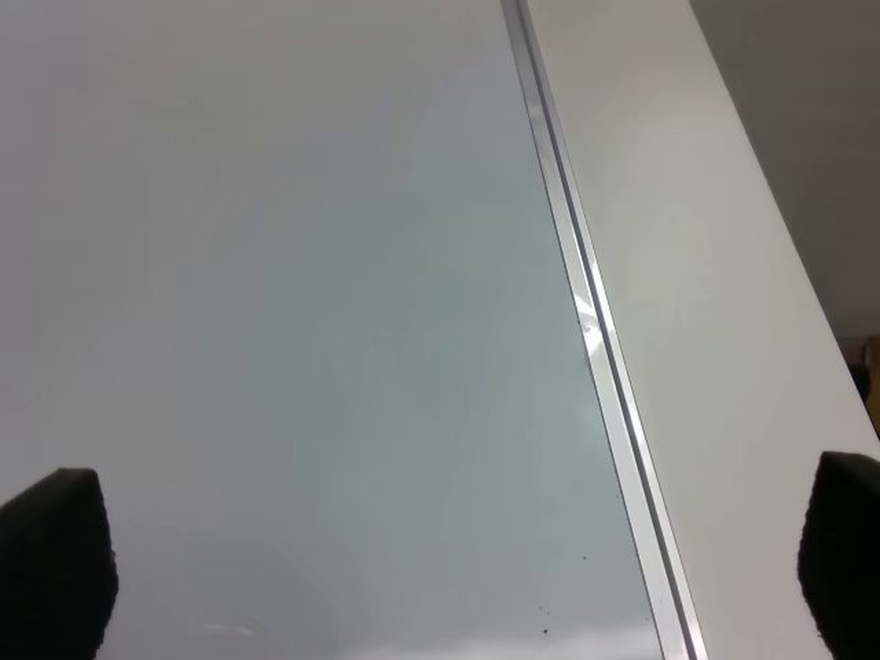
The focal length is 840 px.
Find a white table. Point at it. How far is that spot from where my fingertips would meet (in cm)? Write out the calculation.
Where the fingertips would meet: at (460, 539), depth ≈ 12.0 cm
White table: at (715, 275), depth ≈ 46.1 cm
Ahead = object depth - fingertip depth = 46.1 - 12.0 = 34.1 cm
Right of the fingertips ≈ 14.7 cm
Down from the fingertips ≈ -6.0 cm
Straight-line distance = sqrt(ahead^2 + right^2 + down^2) = sqrt(34.1^2 + 14.7^2 + (-6.0)^2) = 37.6 cm
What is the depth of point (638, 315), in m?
0.44
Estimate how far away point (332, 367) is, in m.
0.42
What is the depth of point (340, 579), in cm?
35.8
